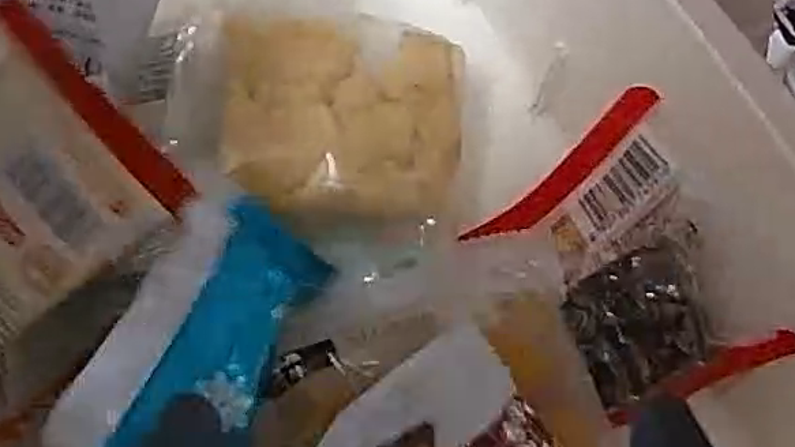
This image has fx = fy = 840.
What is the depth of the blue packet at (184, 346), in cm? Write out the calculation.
True span ≈ 3.6 cm
Edges: (128, 310), (258, 395)
Span in pixels = √((258 − 128)² + (395 − 310)²) = 155 px
Depth = focal length × true span ÷ span in pixels = 840 × 3.6 ÷ 155 = 19.5 cm
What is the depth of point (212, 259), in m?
0.191
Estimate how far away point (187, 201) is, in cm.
20.1
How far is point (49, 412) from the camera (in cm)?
17.0
